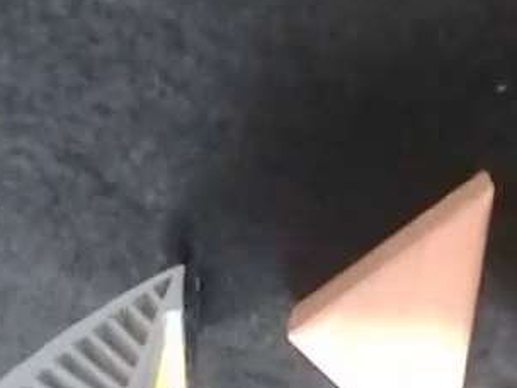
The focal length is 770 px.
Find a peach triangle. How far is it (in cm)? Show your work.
Pixel: (400, 315)
Opposite edges: (298, 303), (471, 331)
Size in pixels = sqrt((471 - 298)^2 + (331 - 303)^2) = 175 px
Physical size ≈ 2.5 cm
Distance = focal length * physical size / size in pixels = 770 * 2.5 / 175 = 11.0 cm
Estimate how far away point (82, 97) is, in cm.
10.6
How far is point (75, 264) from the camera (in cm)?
11.7
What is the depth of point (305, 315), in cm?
11.3
